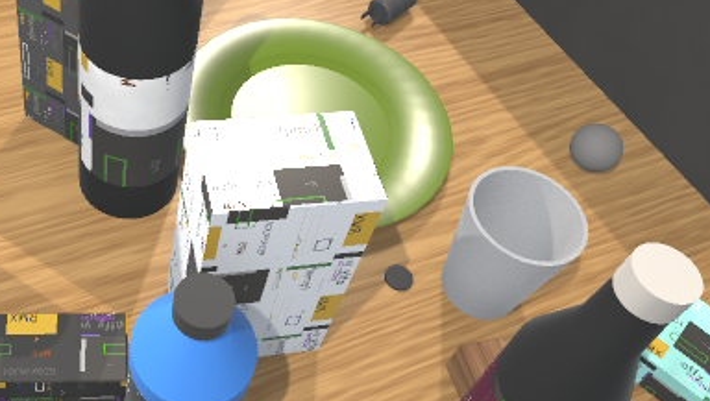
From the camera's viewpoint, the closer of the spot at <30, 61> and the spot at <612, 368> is the spot at <612, 368>.
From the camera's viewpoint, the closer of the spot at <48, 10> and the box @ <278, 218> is the box @ <278, 218>.
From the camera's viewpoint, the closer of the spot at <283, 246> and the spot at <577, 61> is the spot at <283, 246>.
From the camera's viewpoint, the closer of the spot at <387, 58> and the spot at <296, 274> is the spot at <296, 274>.
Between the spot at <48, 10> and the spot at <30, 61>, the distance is 6.5cm.
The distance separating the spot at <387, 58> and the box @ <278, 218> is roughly 35.4cm.
